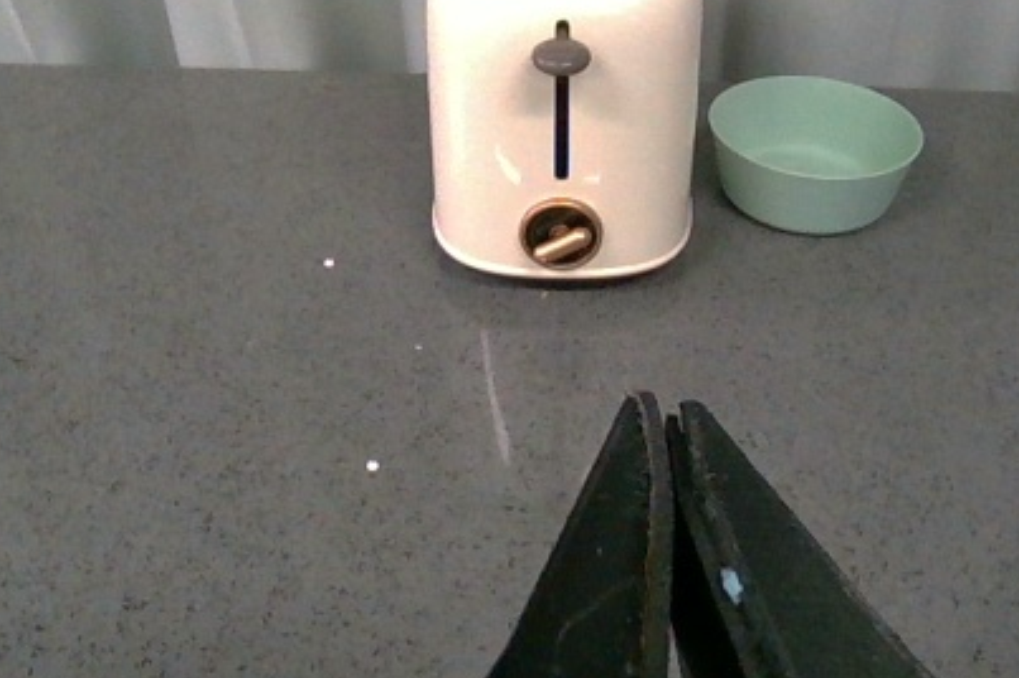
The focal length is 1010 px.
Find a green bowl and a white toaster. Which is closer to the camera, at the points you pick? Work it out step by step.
Green bowl: pixel (815, 150), depth: about 62.8 cm
White toaster: pixel (562, 49), depth: about 41.0 cm
Depths: 41.0 < 62.8
Closer to the camera: white toaster
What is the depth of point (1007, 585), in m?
0.36
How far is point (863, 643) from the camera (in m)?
0.07
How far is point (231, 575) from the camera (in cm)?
36.5
